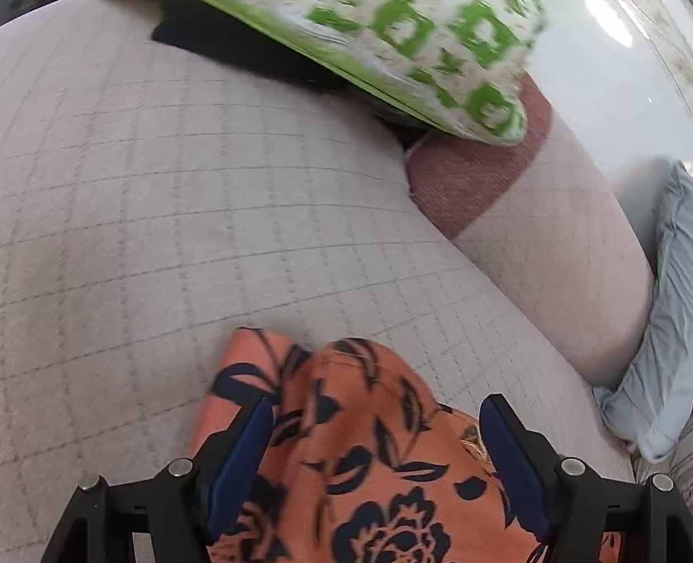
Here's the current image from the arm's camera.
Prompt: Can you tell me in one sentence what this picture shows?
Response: An orange cloth with a dark floral pattern lies between my gripper fingers on a pale, grid-patterned padded surface, with cushions beyond it.

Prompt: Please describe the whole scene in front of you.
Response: I'm looking at a pale, padded surface with a grid of stitched-looking lines, and a bunched orange cloth with dark flowers and leaves sits near my gripper. A green and white patterned cushion is at the top, close to a padded section with a reddish band. A grey-blue cushion or cloth is on the right, and a shiny pale surface is in the upper right corner.

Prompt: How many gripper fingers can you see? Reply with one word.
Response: Two

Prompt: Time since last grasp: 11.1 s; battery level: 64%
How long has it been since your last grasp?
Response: 11.1 seconds

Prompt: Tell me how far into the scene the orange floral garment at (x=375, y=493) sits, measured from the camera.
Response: Around 132 millimetres

